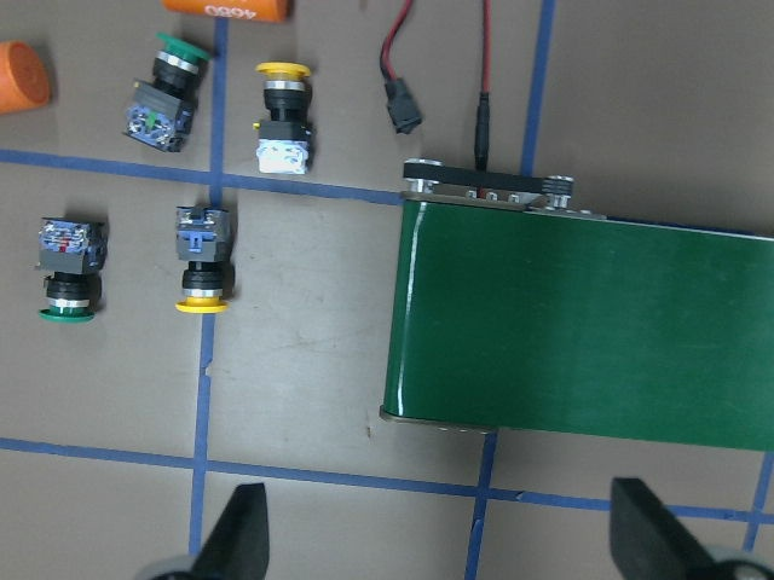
> From the wrist camera, does the plain orange cylinder at (26, 90) show up left or right of the gripper?
Left
> In the picture from the camera on the wrist, what's the up/down difference between the plain orange cylinder at (26, 90) and the gripper's direction line?
Up: 0.173 metres
> What forward distance along the gripper's pointing direction separates the fingertips from the plain orange cylinder at (26, 90)?
0.253 metres
